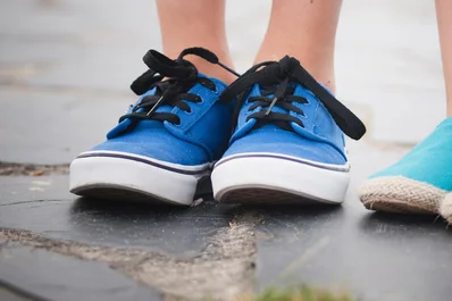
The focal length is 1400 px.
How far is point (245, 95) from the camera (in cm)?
110.2
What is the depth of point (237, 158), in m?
1.028
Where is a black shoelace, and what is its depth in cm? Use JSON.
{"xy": [284, 97], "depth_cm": 108.3}
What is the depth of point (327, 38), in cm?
112.3
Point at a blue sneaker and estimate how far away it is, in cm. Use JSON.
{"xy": [160, 135], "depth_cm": 107.4}
